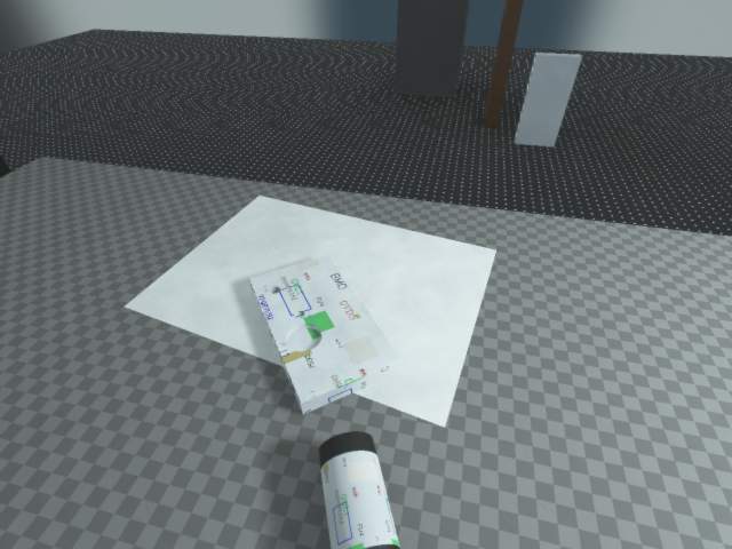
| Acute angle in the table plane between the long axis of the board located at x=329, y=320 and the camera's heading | 26° |
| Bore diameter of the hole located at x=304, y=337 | 0.035 metres |
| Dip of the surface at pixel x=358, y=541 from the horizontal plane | 12° |
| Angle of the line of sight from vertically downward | 49° |
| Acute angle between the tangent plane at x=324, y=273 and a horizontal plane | 0° |
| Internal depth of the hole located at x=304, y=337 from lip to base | 0.006 metres |
